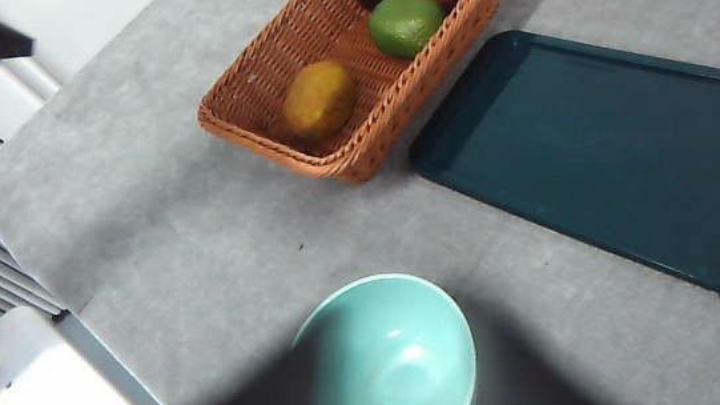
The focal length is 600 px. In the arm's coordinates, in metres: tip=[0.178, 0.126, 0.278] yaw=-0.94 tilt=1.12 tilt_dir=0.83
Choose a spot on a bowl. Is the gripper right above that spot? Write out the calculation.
Bowl: pixel (386, 381)
Where the gripper would land: below the picture
Gap right in the picture ≈ -0.109 m
Gap up in the picture ≈ 0.095 m
Picture right, in the arm's axes = (cos(yaw), sin(yaw)) = (cos(-0.94), sin(-0.94)) = (0.590, -0.808)
Picture up, in the arm's axes = (-sin(yaw), cos(yaw)) = (0.808, 0.590)
Move = gap right · picture right + gap up · picture up = -0.109 · (0.590, -0.808) + 0.095 · (0.808, 0.590) = (0.012, 0.144) m
Target = tip + move = (0.178, 0.126) + (0.012, 0.144) = (0.190, 0.270) m
Length of the move = √(0.012² + 0.144²) = 0.144 m
Lined up (within 0.02 m)? 0.144 ≥ 0.02, so no
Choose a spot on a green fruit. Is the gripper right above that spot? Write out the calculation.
Green fruit: pixel (403, 24)
Where the gripper would land: below the picture
Gap right in the picture ≈ -0.071 m
Gap up in the picture ≈ 0.374 m
Picture right, in the arm's axes = (cos(yaw), sin(yaw)) = (cos(-0.94), sin(-0.94)) = (0.590, -0.808)
Picture up, in the arm's axes = (-sin(yaw), cos(yaw)) = (0.808, 0.590)
Move = gap right · picture right + gap up · picture up = -0.071 · (0.590, -0.808) + 0.374 · (0.808, 0.590) = (0.260, 0.278) m
Target = tip + move = (0.178, 0.126) + (0.260, 0.278) = (0.438, 0.404) m
Length of the move = √(0.260² + 0.278²) = 0.381 m
Lined up (within 0.02 m)? 0.381 ≥ 0.02, so no
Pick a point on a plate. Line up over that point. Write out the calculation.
Plate: pixel (620, 152)
Where the gripper would land: below the picture
Gap right in the picture ≈ 0.069 m
Gap up in the picture ≈ 0.235 m
Picture right, in the arm's axes = (cos(yaw), sin(yaw)) = (cos(-0.94), sin(-0.94)) = (0.590, -0.808)
Picture up, in the arm's axes = (-sin(yaw), cos(yaw)) = (0.808, 0.590)
Move = gap right · picture right + gap up · picture up = 0.069 · (0.590, -0.808) + 0.235 · (0.808, 0.590) = (0.231, 0.083) m
Target = tip + move = (0.178, 0.126) + (0.231, 0.083) = (0.409, 0.209) m
Length of the move = √(0.231² + 0.083²) = 0.245 m
Lined up before the move (within 0.02 m)? 0.245 ≥ 0.02, so no
